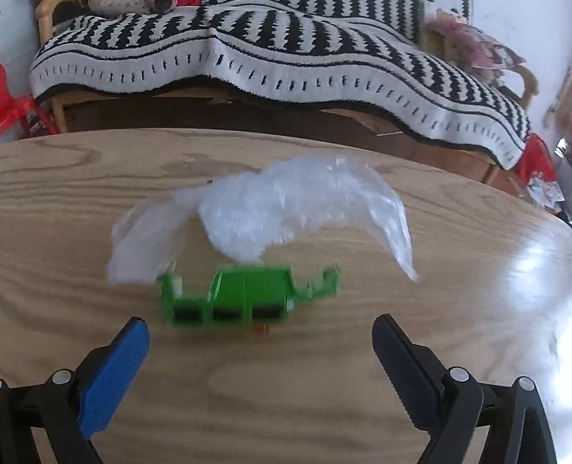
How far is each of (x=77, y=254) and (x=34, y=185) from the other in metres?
0.103

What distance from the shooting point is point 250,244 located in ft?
0.372

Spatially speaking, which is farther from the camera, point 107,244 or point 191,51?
point 191,51

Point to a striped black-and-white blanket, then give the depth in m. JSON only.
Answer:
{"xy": [256, 60], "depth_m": 0.558}

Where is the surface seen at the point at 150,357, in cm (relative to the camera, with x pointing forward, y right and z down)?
(10.9, -6.2, 5.9)

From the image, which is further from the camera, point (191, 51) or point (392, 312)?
point (191, 51)

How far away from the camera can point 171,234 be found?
0.507ft

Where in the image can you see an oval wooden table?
[7,227]

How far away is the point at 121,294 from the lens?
125 millimetres

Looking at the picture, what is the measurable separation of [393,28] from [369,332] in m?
1.206

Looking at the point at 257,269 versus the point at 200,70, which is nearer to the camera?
the point at 257,269

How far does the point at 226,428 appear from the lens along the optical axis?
0.315ft

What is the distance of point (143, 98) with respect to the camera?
611mm

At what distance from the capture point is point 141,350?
0.301 feet

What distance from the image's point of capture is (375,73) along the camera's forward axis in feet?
1.906

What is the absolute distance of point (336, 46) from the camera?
55.3 cm

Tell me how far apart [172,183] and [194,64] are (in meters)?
0.543

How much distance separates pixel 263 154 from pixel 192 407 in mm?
184

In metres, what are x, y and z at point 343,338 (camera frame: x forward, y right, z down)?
(0.133, 0.030, 0.054)
